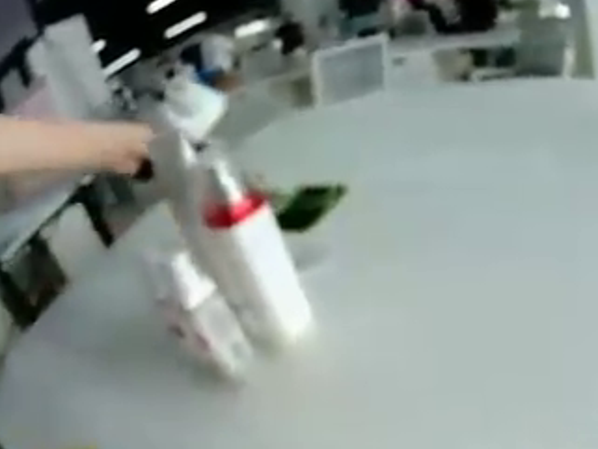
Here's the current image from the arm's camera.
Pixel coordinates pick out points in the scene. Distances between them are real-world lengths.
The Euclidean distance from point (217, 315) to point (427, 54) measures 92in.
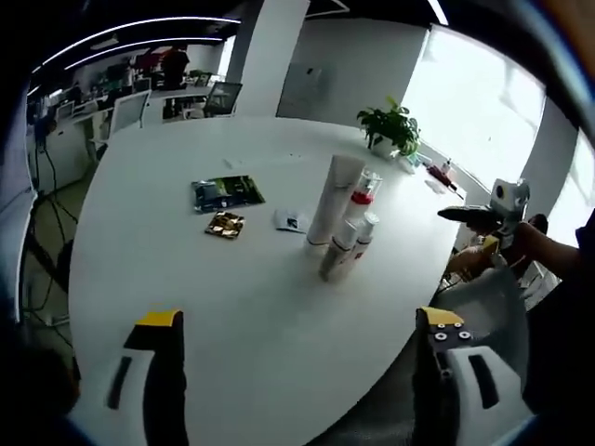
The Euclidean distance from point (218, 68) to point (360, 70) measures 174in.
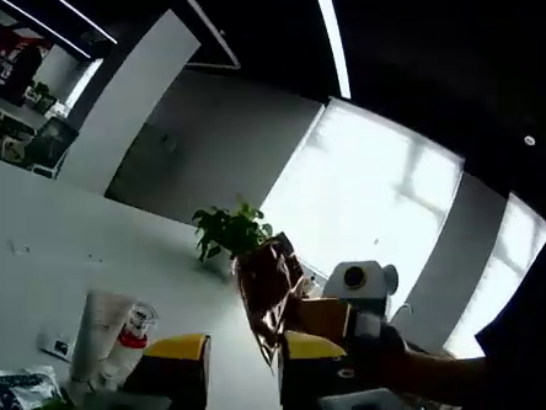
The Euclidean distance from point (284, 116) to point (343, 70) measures 42in.
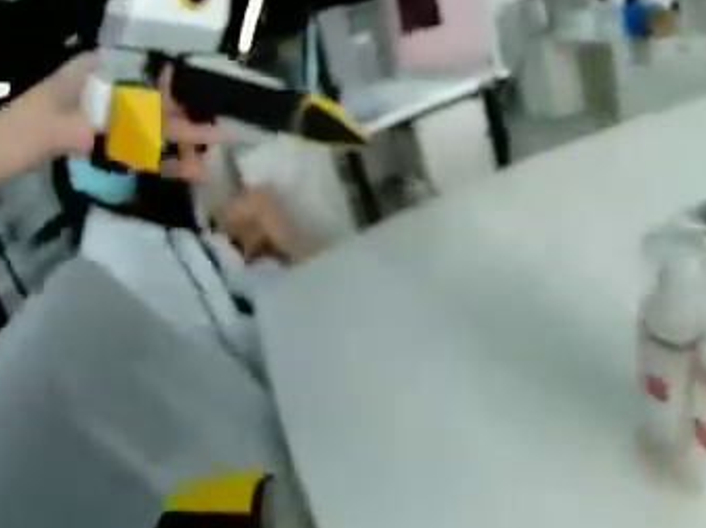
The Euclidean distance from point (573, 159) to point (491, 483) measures 20in.
